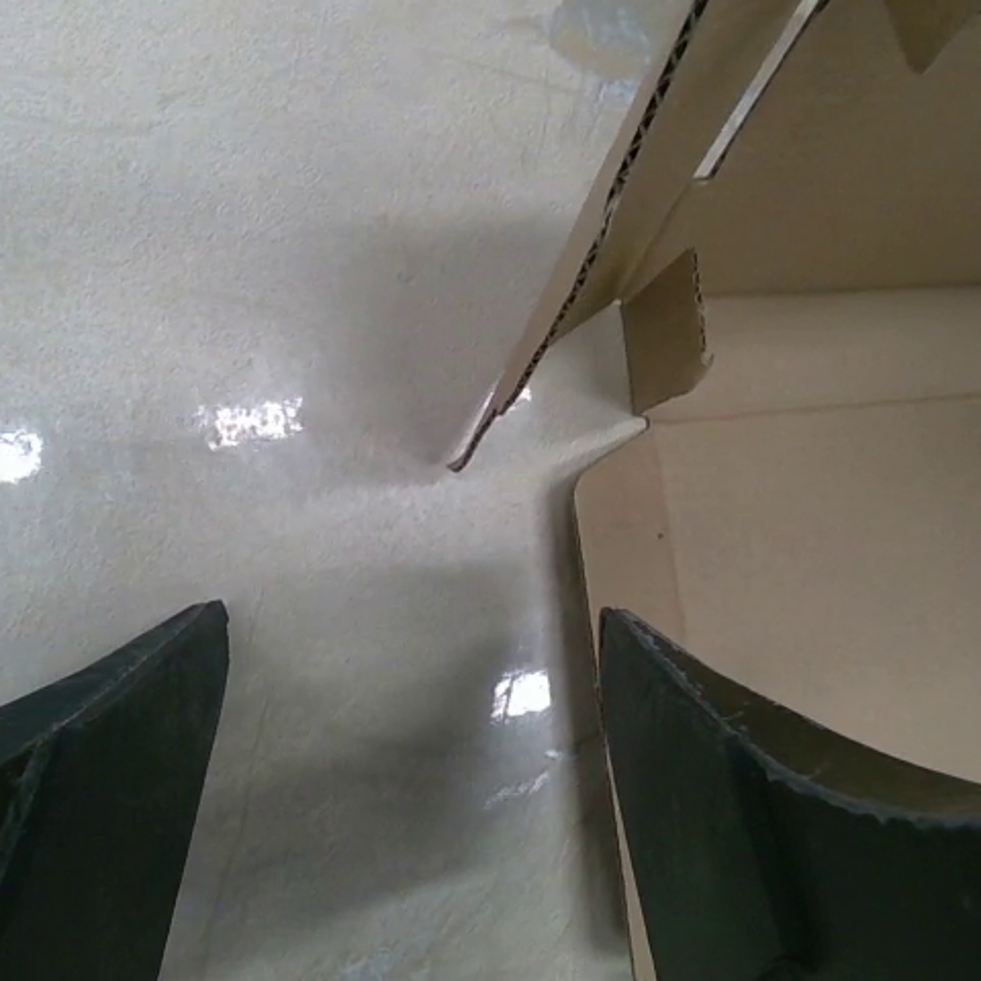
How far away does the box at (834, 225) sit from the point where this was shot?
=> Looks like 6.7 in.
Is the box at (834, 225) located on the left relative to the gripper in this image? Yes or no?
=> no
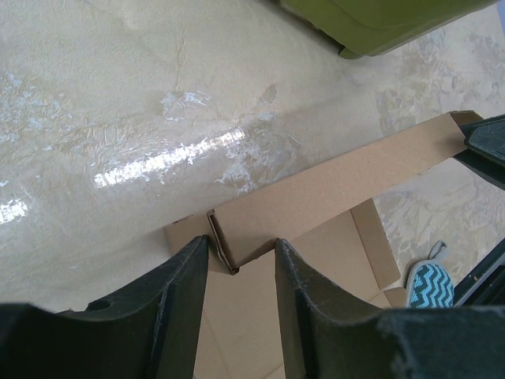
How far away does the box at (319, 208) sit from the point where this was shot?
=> Looks like 6.3 in.
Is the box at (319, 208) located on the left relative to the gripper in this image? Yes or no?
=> no
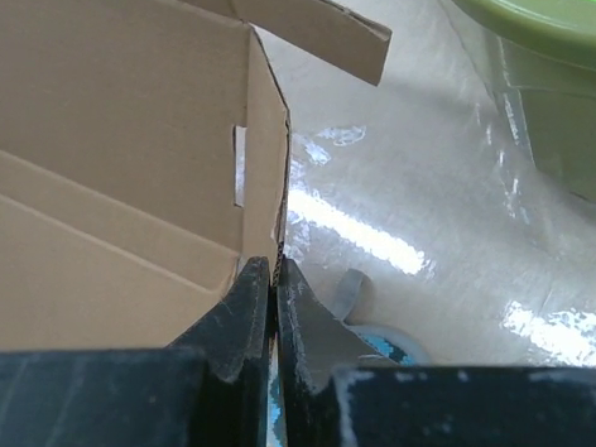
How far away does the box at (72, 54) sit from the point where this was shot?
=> Looks like 7.8 in.
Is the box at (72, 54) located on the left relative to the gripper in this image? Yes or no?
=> yes
